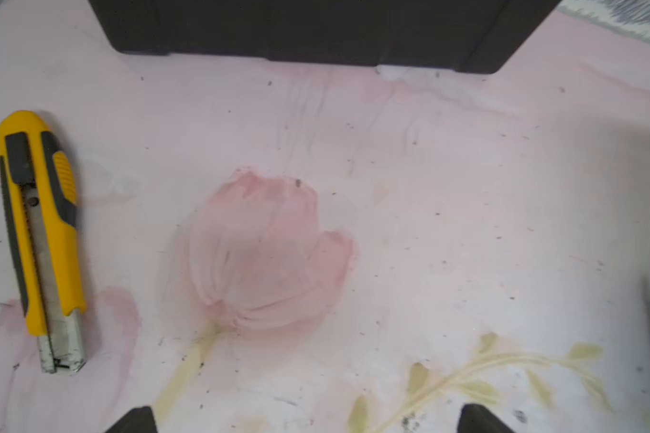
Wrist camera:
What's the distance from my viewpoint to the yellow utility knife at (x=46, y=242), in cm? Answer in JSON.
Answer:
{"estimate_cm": 18.7}
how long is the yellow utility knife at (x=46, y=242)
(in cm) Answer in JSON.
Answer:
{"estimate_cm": 15.3}
